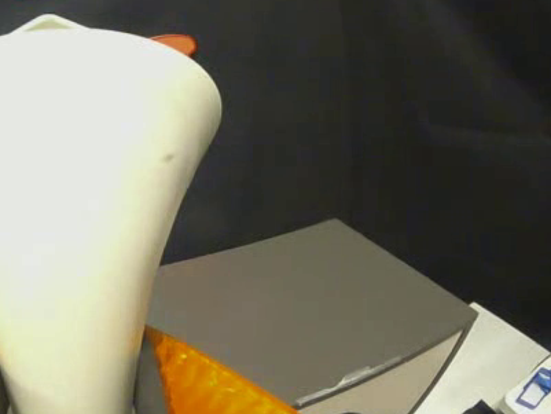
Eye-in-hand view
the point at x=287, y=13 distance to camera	118.1cm
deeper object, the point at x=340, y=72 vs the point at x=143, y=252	The point at x=340, y=72
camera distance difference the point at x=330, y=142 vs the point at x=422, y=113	20.2cm
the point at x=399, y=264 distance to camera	61.2cm
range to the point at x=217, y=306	54.7cm
